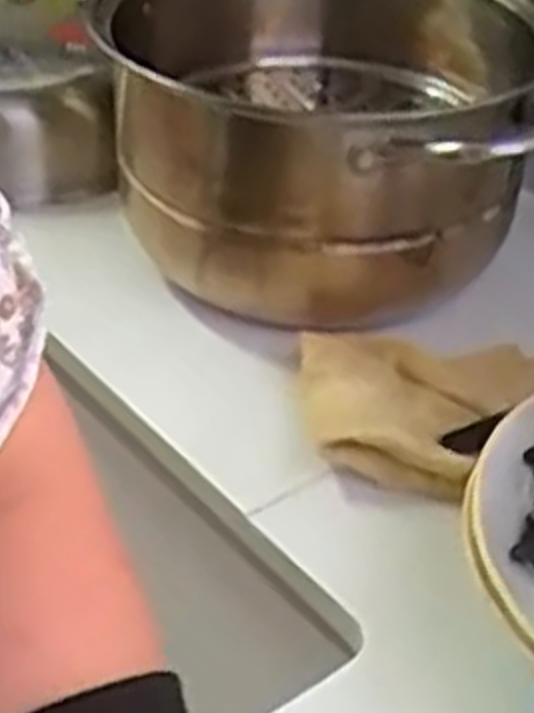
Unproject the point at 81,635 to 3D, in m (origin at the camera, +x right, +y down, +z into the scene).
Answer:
(-0.056, 0.084, 0.384)

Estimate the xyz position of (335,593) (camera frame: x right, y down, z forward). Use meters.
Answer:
(0.033, 0.114, 0.606)

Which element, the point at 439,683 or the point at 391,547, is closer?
the point at 439,683

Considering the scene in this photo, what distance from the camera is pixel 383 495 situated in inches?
25.80

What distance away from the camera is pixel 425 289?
76.3cm

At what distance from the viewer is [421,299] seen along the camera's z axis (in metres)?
0.769

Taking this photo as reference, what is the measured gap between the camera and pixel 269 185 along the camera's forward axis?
2.267ft

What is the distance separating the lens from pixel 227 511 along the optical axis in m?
0.653

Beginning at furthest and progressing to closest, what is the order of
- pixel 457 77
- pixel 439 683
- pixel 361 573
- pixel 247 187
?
pixel 457 77 > pixel 247 187 > pixel 361 573 > pixel 439 683

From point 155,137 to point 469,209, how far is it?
0.185 m

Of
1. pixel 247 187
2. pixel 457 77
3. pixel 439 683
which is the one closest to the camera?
pixel 439 683

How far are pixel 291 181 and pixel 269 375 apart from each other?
0.119m

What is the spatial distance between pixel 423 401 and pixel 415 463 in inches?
1.94

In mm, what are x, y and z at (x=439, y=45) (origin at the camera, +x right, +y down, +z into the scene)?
(117, -210, 850)

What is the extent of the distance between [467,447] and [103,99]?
1.257ft

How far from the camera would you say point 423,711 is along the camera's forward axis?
548mm

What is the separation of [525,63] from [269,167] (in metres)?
0.225

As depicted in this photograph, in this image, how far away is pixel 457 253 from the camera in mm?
750

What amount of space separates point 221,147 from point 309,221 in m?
0.065

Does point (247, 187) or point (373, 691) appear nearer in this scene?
point (373, 691)

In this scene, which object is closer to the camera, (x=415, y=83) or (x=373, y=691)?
(x=373, y=691)

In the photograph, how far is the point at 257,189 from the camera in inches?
27.46

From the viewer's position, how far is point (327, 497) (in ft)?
2.150
